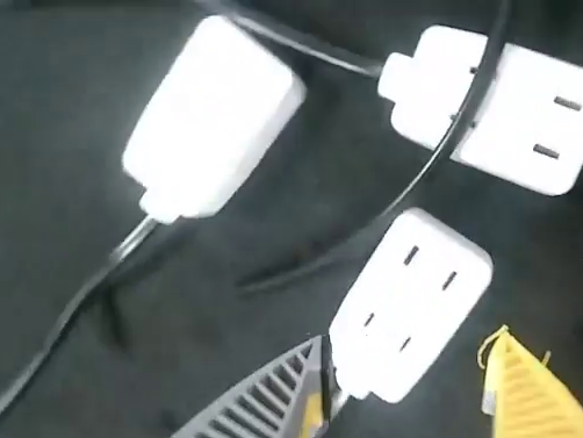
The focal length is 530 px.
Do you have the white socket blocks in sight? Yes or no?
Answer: yes
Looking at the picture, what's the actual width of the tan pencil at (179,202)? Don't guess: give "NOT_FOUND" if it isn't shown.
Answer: NOT_FOUND
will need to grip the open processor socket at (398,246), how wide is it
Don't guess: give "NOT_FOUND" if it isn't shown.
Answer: NOT_FOUND
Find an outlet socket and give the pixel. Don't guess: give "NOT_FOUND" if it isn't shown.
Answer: (415,304)
